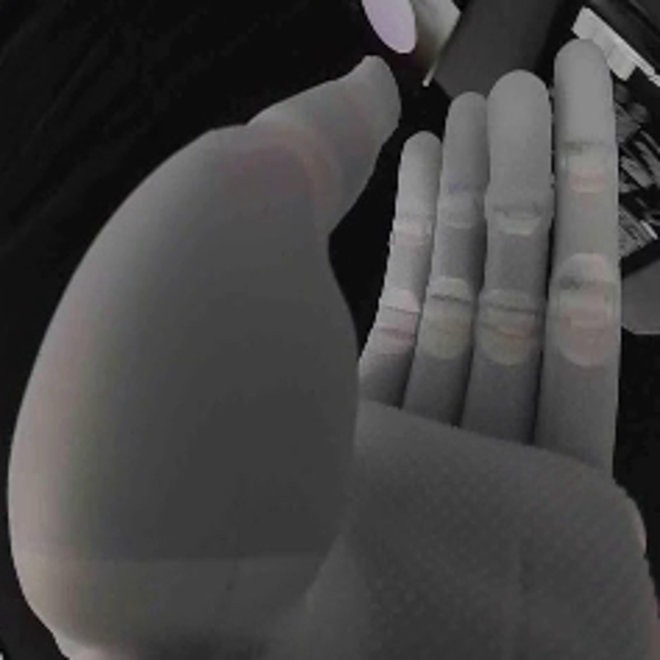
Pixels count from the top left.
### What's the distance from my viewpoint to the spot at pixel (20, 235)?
Approx. 84.1 cm.

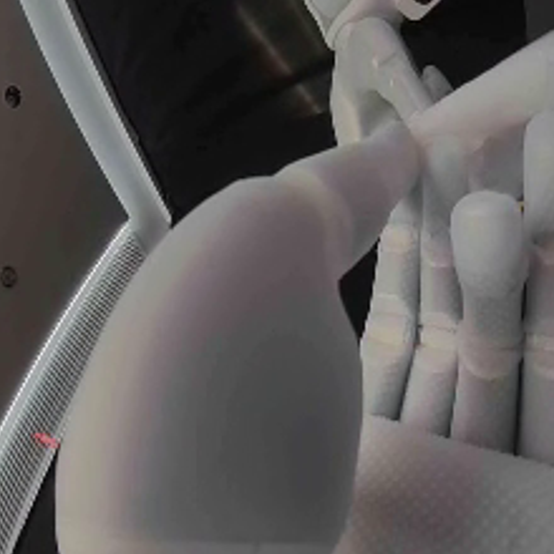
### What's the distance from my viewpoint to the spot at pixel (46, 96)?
Approx. 112.6 cm.

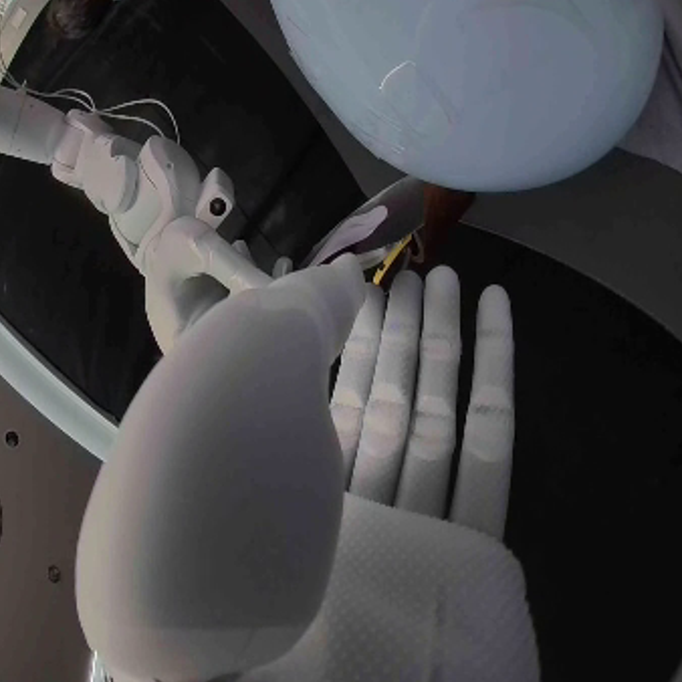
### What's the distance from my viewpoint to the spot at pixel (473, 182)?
Approx. 10.6 cm.

